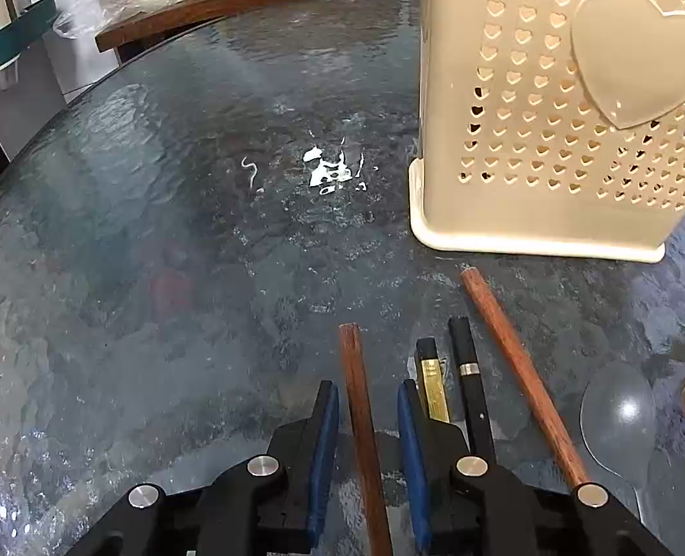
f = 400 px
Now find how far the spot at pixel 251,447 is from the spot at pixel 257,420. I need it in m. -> approximately 0.010 m
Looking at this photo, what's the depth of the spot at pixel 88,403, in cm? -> approximately 13.6 cm
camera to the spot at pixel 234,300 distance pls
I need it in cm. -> approximately 16.0 cm
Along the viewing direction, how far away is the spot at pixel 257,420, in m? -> approximately 0.130 m
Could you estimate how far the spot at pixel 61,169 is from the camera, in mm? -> approximately 244 mm
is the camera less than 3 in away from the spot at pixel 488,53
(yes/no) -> no
